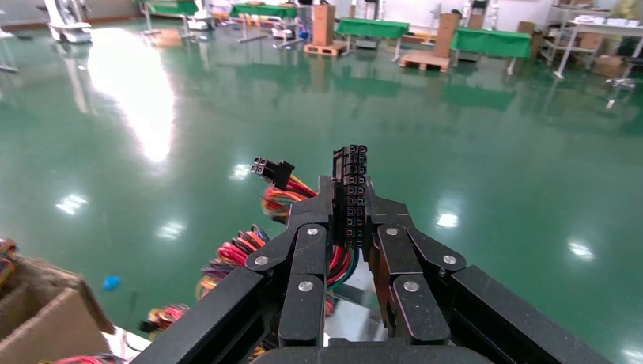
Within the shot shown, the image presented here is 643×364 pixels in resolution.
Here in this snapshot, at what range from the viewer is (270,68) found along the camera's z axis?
488.4cm

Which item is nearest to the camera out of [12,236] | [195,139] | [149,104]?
[12,236]

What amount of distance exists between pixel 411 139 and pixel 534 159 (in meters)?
1.077

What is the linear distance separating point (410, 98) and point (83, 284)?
4176 mm

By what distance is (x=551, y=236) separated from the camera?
2.117 meters

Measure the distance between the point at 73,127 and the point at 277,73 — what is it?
8.410 feet

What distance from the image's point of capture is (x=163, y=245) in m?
1.799

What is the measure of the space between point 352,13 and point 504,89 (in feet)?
9.535

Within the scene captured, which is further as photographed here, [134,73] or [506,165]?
[134,73]

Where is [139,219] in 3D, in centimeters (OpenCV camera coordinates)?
(-103.8, 21.5, 196.1)

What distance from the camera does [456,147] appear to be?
309.7 centimetres

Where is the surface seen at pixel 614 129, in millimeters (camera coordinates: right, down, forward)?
(3280, -588, 3814)

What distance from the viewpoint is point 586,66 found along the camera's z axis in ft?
20.048

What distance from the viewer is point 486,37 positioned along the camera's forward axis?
17.245 ft

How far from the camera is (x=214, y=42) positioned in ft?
19.859

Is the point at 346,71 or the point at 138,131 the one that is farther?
the point at 346,71

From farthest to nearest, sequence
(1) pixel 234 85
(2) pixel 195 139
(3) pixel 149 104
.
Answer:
1. (1) pixel 234 85
2. (3) pixel 149 104
3. (2) pixel 195 139

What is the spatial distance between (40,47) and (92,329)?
6.136 metres

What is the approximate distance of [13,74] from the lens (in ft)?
12.587

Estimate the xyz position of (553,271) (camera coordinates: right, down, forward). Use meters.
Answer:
(1.264, 0.490, 1.858)

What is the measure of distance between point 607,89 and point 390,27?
3448mm

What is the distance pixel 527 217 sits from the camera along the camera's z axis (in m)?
2.274

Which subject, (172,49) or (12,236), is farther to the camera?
(172,49)
